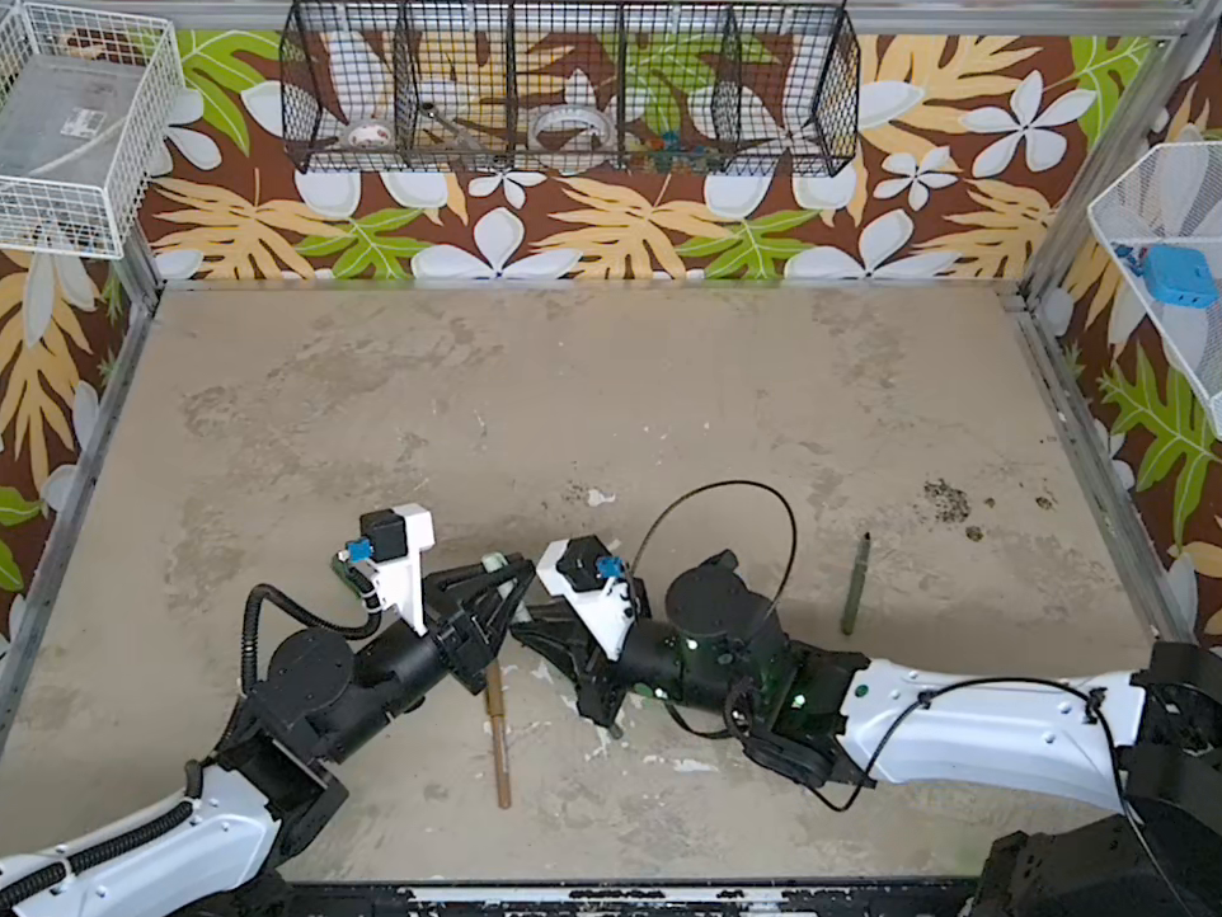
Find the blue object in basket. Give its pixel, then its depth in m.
(1176, 277), 0.867 m
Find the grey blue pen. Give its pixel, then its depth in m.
(850, 609), 0.942 m
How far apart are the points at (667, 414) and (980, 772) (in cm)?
59.6
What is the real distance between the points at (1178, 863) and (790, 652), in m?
0.249
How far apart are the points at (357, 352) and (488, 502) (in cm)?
27.6
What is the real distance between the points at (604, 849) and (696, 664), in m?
0.284
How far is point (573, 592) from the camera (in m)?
0.675
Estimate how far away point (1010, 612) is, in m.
0.967
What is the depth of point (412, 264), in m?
1.245
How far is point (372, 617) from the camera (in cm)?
69.1
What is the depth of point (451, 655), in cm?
67.2
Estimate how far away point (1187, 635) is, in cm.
97.9
